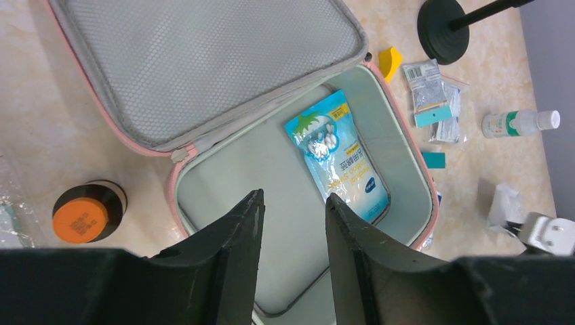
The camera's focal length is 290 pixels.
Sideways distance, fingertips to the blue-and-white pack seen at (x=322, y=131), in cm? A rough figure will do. Around 4 centimeters right.
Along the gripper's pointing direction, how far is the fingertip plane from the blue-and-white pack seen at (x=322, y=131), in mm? 177 millimeters forward.
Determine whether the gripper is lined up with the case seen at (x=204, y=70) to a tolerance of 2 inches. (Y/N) N
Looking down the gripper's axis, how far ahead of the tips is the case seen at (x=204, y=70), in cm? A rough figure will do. Approx. 14 centimeters.
